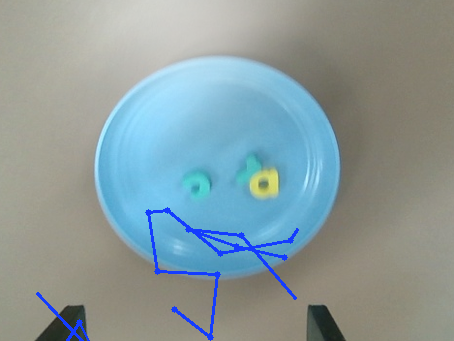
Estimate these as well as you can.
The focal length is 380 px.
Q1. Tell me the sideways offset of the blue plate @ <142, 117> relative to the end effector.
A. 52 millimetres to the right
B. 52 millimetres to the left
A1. B

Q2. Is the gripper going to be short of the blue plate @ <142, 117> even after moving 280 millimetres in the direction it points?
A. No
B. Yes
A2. A

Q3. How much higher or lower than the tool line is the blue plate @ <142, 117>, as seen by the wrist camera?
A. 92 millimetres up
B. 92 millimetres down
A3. A

